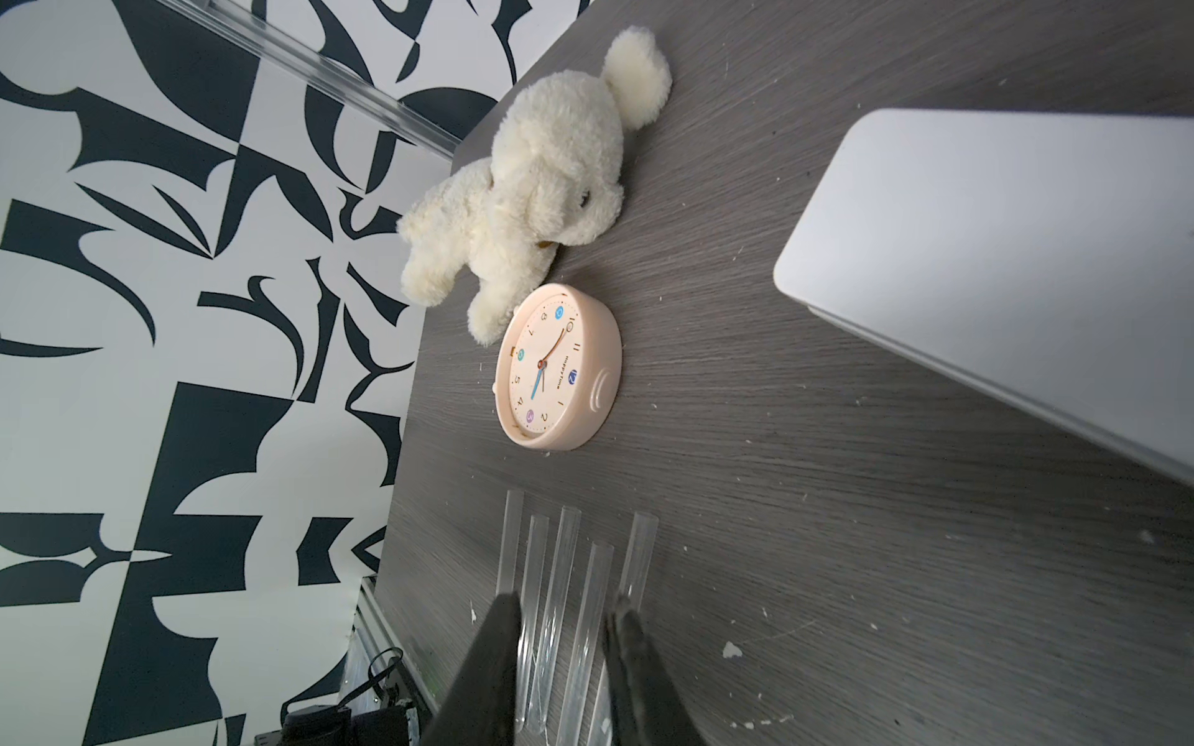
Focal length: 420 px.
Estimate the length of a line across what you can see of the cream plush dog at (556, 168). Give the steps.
Real size ≈ 27.0 cm
Opposite edges: (428, 305), (662, 56)
Size in pixels = √((662 - 428)² + (305 - 56)²) = 342 px
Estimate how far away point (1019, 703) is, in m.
0.138
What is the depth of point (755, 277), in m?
0.236
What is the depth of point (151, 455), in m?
0.531
